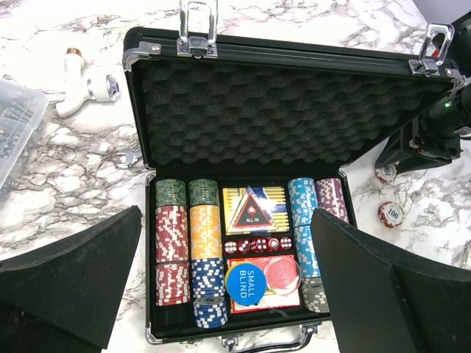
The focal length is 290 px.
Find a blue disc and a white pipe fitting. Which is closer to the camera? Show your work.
Blue disc: pixel (246, 284), depth ≈ 35.7 cm
White pipe fitting: pixel (81, 90), depth ≈ 41.4 cm
Comparison: 35.7 < 41.4
Closer to the camera: blue disc
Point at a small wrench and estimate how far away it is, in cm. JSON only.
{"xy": [133, 157], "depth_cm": 41.8}
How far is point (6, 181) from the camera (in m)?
0.350
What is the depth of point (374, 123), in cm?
33.9
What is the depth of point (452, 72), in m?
0.256
